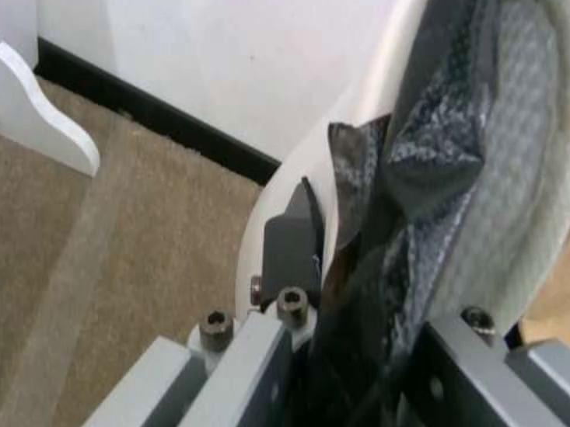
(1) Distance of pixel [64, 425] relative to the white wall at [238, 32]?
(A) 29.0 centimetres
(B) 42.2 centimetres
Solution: (B)
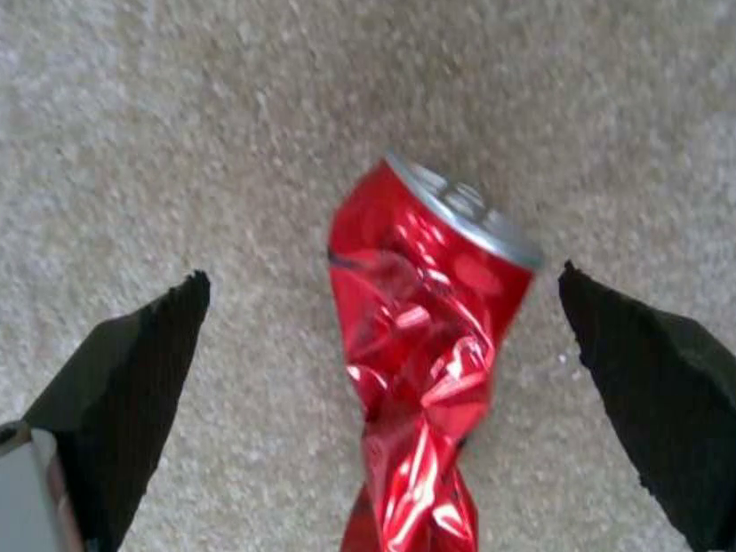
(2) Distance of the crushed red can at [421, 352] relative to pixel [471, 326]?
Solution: 1.6 centimetres
